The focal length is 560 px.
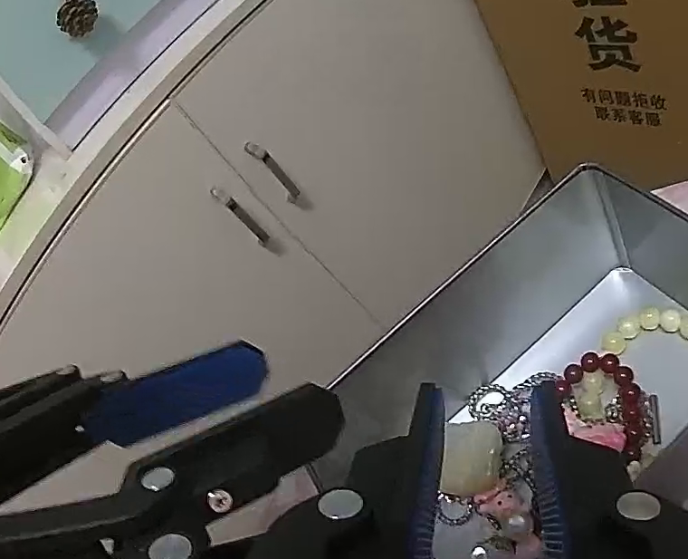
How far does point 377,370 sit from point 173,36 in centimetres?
63.9

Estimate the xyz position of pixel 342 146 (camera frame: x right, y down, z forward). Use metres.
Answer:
(-0.006, -0.183, 0.764)

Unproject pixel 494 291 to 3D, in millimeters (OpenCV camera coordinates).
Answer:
(54, 4, 197)

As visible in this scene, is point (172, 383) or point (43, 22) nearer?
point (172, 383)

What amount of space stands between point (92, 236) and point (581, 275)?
51.7cm

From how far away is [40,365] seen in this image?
0.553 metres

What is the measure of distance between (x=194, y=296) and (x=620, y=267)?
0.544 meters

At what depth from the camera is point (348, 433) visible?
196 mm

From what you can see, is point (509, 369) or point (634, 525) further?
point (509, 369)

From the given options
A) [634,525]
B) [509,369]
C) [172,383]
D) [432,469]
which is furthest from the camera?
[509,369]

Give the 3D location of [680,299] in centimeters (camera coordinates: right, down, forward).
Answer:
(13.2, 0.9, 19.4)

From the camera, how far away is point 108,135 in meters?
0.570

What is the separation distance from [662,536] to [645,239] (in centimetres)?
14.9

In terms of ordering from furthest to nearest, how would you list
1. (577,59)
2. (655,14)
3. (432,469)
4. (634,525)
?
(577,59) → (655,14) → (432,469) → (634,525)

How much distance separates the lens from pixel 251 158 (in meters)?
0.675

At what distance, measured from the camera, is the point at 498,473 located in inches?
7.71

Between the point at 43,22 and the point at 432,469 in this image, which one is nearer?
the point at 432,469

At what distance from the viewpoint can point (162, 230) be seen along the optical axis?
62.2 cm

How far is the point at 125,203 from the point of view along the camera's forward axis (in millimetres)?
585

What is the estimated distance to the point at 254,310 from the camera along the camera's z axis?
2.416 feet

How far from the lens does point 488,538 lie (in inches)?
7.59

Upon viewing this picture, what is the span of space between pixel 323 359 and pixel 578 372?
65.8cm

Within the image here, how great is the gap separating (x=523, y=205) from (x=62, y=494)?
98.4 centimetres
